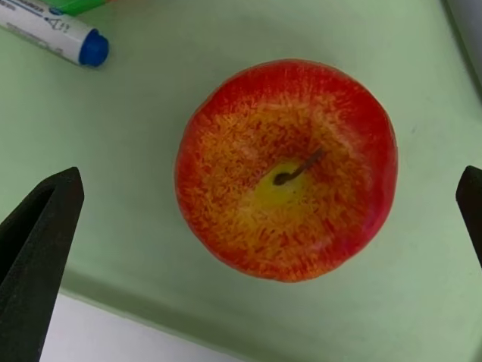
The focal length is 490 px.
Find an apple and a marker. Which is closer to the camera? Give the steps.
Apple: pixel (287, 152), depth ≈ 15.4 cm
Marker: pixel (7, 6), depth ≈ 19.5 cm
Comparison: 15.4 < 19.5
Answer: apple
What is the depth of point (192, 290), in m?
0.232
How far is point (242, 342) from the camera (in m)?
0.236
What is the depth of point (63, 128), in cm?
22.0
